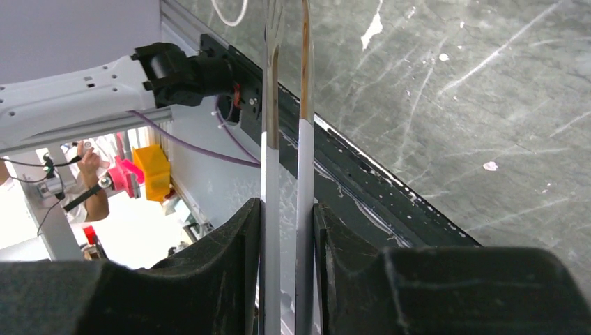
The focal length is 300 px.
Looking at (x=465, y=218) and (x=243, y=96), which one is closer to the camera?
(x=465, y=218)

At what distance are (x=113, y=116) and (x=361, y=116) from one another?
61.8cm

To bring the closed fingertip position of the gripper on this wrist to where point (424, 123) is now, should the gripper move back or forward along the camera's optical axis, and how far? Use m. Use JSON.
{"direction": "forward", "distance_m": 0.156}

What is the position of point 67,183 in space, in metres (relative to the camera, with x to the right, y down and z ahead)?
(-0.671, 0.049, 0.859)

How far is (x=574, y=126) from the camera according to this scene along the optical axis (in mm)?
221

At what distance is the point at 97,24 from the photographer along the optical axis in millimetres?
605

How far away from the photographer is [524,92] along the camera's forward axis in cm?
23.6

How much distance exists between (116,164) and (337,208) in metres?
1.270

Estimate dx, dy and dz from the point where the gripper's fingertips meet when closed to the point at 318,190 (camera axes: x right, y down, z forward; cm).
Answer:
(3.1, 1.8, 29.6)

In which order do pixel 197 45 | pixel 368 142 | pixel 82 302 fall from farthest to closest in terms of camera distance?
pixel 197 45 → pixel 368 142 → pixel 82 302

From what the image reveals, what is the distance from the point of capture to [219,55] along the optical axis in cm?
52.1

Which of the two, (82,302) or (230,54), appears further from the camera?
(230,54)

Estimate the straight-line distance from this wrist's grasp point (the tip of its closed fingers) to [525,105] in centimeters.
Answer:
21.6

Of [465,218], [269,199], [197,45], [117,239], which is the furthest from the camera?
[117,239]

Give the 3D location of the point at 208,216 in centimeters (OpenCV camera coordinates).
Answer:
(-25.6, 13.8, 83.9)

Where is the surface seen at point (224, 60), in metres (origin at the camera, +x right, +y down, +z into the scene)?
(-0.129, -0.177, 0.504)

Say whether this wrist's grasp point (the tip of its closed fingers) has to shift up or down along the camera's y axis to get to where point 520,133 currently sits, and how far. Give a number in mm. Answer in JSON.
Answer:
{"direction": "up", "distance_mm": 45}

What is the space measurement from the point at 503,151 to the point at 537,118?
37 millimetres

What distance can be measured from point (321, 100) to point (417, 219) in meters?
0.190

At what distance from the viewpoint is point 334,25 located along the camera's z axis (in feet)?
1.143

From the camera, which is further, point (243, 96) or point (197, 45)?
point (197, 45)

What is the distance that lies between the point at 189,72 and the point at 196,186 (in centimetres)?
45.5

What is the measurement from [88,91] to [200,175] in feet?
1.398

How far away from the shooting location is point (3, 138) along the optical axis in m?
0.364

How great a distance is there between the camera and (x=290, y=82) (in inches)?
17.03

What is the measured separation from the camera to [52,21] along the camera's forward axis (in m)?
0.555

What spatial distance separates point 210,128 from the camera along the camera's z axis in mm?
661
